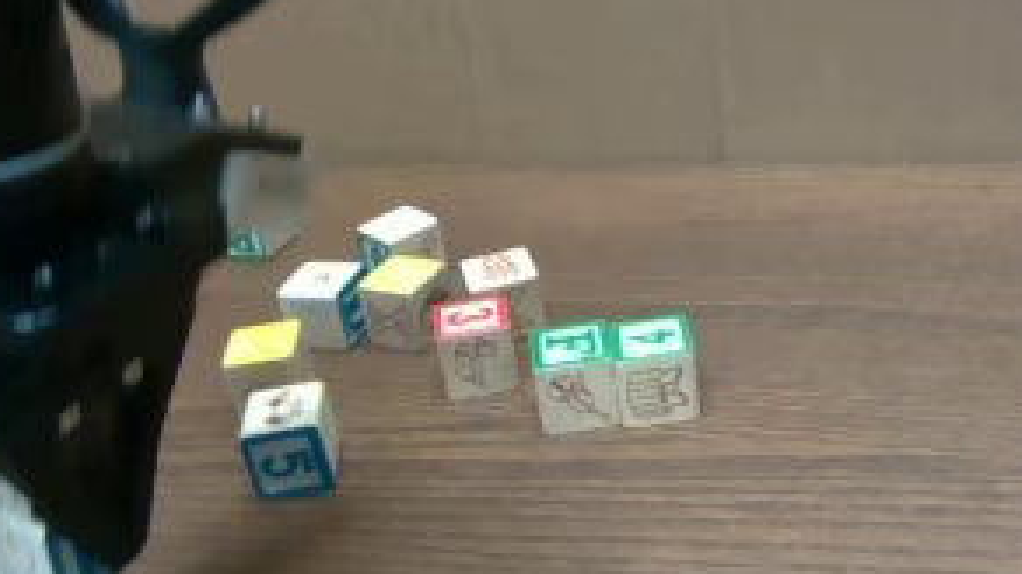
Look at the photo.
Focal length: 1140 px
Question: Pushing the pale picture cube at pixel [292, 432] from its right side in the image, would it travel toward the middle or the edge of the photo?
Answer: the edge

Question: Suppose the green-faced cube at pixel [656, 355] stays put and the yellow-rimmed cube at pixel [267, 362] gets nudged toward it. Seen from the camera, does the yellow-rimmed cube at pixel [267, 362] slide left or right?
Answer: right

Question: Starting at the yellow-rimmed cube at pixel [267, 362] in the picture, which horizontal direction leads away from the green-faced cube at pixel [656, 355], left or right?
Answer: left

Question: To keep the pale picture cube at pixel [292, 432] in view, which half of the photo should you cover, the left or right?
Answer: right

